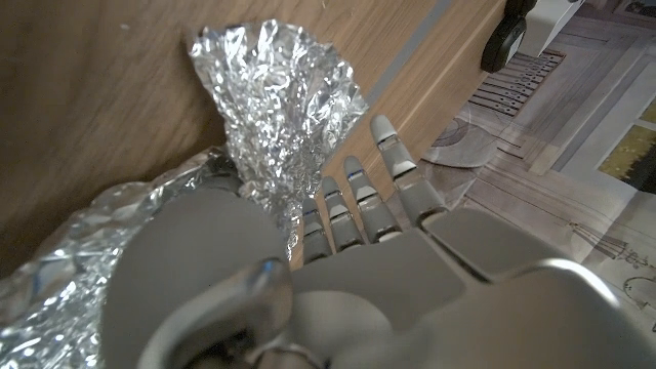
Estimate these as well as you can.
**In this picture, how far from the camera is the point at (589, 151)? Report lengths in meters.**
0.332 m

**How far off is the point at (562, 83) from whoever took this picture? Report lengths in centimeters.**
38.6 cm

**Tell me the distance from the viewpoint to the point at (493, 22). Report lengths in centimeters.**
31.1 cm

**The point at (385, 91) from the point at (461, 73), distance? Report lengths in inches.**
7.5 in

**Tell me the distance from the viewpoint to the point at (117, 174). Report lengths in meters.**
0.113 m

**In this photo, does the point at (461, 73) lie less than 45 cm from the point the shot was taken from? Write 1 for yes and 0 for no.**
1

